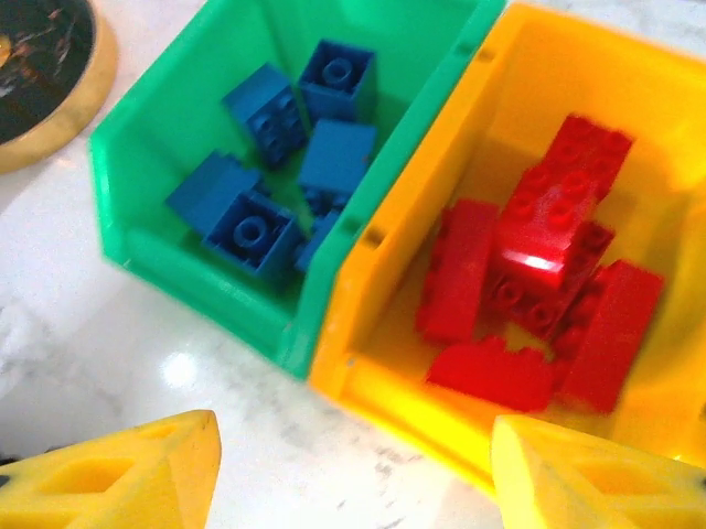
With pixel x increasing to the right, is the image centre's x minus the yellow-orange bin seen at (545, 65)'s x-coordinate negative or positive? Negative
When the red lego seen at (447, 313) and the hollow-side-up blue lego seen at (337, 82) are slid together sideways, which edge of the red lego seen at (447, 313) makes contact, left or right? Left
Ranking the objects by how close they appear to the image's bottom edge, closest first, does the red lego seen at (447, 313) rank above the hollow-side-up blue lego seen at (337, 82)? Yes
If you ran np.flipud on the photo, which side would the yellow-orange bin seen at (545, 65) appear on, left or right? Right
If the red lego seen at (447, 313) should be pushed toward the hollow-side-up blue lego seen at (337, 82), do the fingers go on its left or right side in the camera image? Right
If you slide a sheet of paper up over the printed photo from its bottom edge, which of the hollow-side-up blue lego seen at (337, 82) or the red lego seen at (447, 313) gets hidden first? The red lego
